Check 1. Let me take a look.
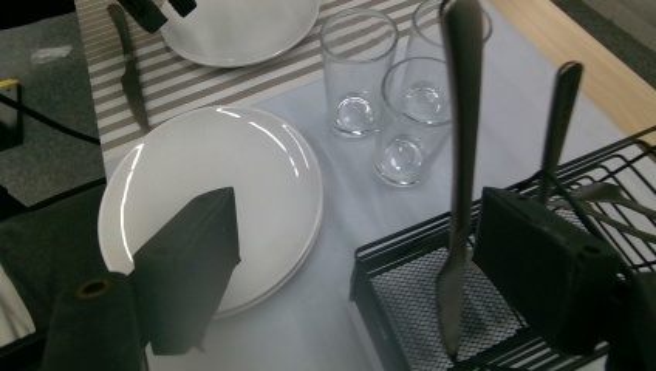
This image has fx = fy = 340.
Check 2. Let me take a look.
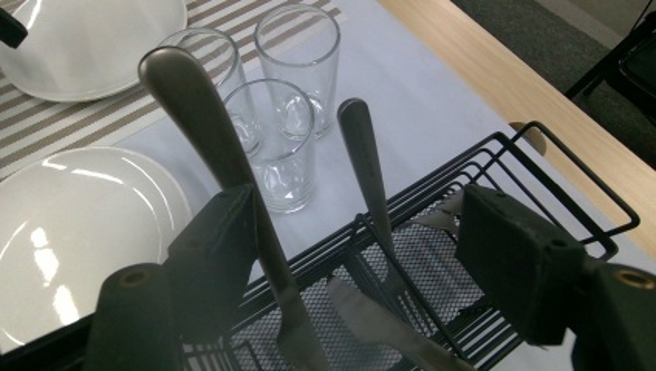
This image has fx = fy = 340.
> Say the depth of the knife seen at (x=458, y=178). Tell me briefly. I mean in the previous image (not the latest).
About 15.7 cm.
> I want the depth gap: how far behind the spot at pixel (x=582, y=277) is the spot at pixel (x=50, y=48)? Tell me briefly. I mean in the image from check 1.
by 132.5 cm
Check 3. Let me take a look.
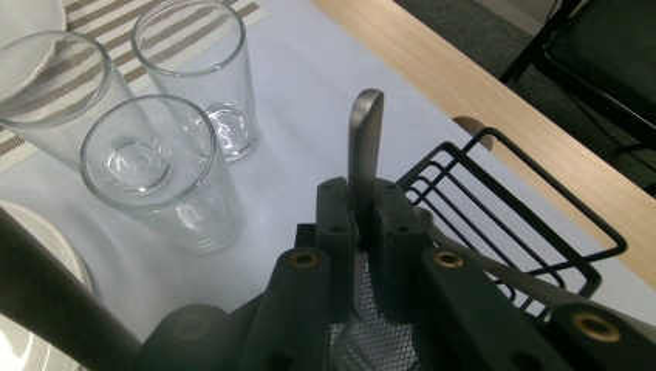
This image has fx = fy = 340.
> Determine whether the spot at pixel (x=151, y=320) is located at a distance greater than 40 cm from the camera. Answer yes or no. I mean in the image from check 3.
No
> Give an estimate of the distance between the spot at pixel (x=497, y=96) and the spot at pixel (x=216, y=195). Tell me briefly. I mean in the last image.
Around 31.3 cm.
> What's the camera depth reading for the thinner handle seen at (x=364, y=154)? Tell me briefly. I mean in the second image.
Around 14.0 cm.
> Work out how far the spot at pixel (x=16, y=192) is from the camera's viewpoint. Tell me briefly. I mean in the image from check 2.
Roughly 29.1 cm.
